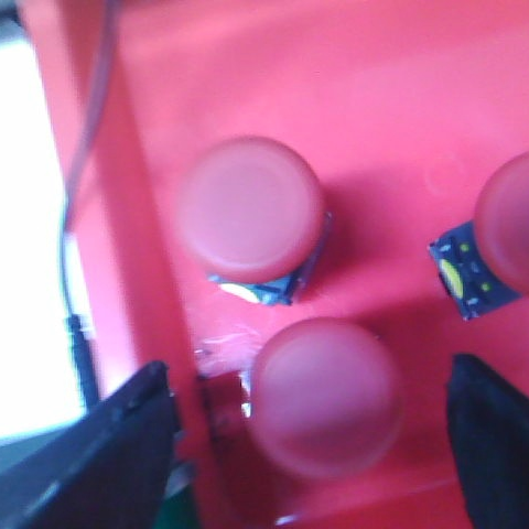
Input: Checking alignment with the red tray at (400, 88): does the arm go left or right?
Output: right
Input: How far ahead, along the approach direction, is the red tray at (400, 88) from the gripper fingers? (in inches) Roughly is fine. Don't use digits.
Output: five inches
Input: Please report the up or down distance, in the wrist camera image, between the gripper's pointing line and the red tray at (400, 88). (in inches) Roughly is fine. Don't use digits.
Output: two inches up
